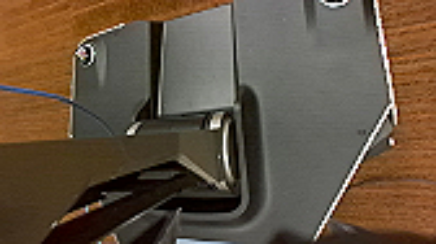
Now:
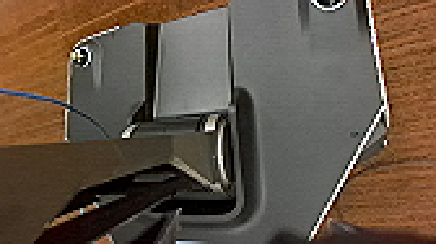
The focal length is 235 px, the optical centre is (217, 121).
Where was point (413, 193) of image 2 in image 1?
[407, 210]
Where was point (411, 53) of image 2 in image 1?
[423, 71]
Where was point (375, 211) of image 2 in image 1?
[366, 224]
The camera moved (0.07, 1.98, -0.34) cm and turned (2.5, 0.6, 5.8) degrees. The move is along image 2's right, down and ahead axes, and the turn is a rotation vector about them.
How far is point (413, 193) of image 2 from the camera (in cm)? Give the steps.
Same point in image 1: (407, 210)
Lens distortion: small
Without the rotation = (407, 210) rotated by (-2.5, -0.6, -5.8) degrees = (414, 201)
Parallax in y = 201 - 193 = 8 px, too small to triangulate
Depth by eye ≈ 54.9 cm
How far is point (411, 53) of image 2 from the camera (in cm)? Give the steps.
Same point in image 1: (423, 71)
Lens distortion: small
Without the rotation = (423, 71) rotated by (-2.5, -0.6, -5.8) degrees = (411, 62)
Parallax in y = 62 - 53 = 9 px, too small to triangulate
Depth by eye ≈ 54.2 cm
